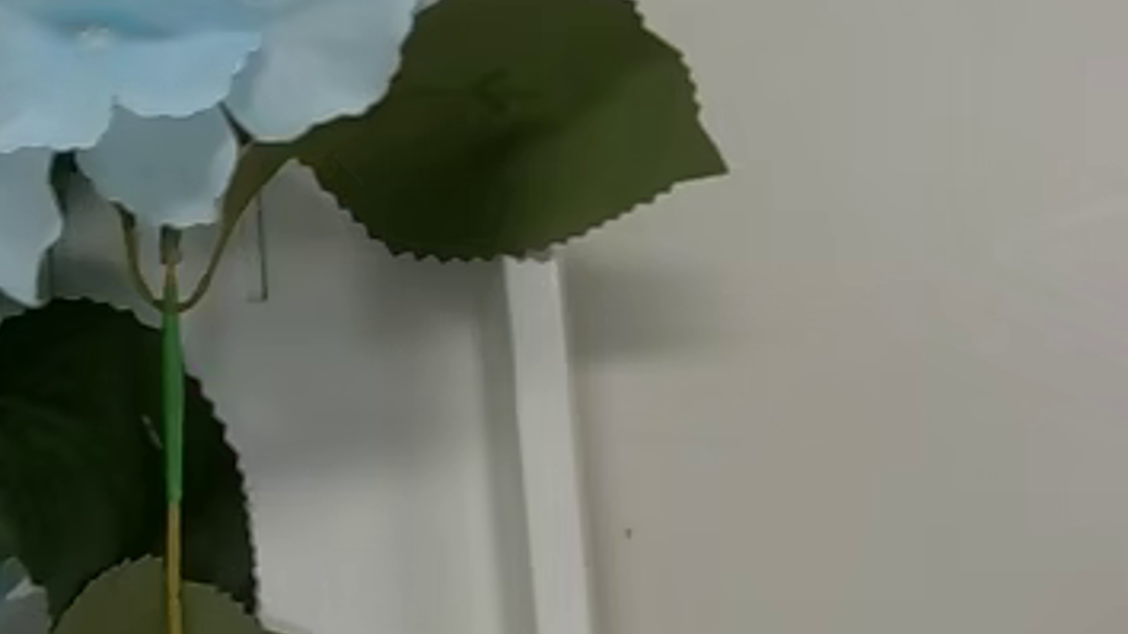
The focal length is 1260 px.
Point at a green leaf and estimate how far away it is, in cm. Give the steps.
Pixel: (498, 116)
Opposite edges: (443, 0), (550, 242)
Span in the image = sqrt((550 - 443)**2 + (242 - 0)**2) = 265 px
Real span ~ 5.8 cm
Distance from the camera = focal length * real span / span in the image = 1260 * 5.8 / 265 = 27.6 cm
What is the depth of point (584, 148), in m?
0.274
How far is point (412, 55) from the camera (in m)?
0.259
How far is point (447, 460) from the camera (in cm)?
31.4
